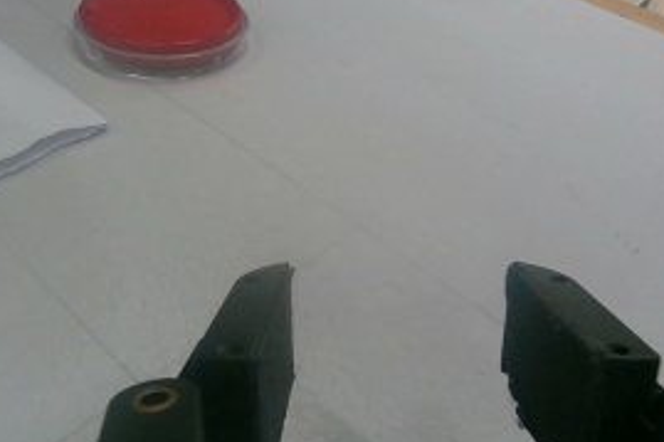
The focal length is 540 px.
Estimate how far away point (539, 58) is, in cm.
30.4
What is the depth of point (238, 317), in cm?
8.2
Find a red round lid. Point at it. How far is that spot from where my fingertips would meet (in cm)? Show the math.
Where the fingertips would meet: at (394, 307), depth: about 11.2 cm
Red round lid: at (159, 16), depth: about 25.6 cm
Ahead = object depth - fingertip depth = 25.6 - 11.2 = 14.4 cm
Right of the fingertips: about -10.1 cm
Down from the fingertips: about -13.1 cm
Total distance = sqrt(ahead^2 + right^2 + down^2) = sqrt(14.4^2 + (-10.1)^2 + (-13.1)^2) = 21.9 cm
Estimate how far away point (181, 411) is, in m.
0.065
